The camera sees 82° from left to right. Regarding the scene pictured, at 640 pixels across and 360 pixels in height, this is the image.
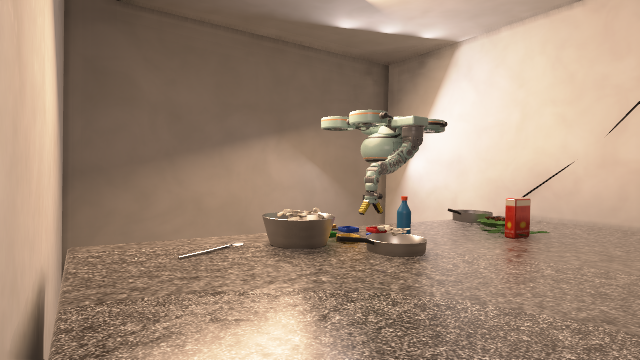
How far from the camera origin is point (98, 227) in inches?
110.65

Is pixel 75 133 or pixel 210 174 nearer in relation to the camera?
pixel 75 133

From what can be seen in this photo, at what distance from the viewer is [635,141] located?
2.40 meters

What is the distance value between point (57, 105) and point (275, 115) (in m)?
1.85

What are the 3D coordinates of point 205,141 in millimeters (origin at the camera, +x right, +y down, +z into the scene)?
(-1001, -337, 3229)

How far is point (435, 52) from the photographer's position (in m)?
3.77

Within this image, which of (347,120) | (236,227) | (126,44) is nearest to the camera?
(347,120)

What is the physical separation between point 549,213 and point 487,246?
1.45 meters

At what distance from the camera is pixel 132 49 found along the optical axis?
2902 mm

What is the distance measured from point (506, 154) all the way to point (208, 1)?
270.5 centimetres

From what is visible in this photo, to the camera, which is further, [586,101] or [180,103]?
[180,103]

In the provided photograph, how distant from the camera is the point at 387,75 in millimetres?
4358

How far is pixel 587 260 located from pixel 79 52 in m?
3.35

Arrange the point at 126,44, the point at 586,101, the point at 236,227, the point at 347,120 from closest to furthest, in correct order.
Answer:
the point at 347,120, the point at 586,101, the point at 126,44, the point at 236,227

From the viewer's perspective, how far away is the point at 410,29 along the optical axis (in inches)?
128.62

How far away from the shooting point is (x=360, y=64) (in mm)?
4135

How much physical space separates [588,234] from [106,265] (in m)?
2.52

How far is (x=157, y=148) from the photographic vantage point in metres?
3.02

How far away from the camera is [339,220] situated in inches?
158.94

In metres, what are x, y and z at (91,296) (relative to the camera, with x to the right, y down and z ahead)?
(-0.588, 0.300, 0.950)

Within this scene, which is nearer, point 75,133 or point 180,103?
point 75,133

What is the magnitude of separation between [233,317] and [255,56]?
3.03 meters

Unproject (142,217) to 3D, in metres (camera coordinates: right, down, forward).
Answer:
(-1.430, 0.302, 2.974)
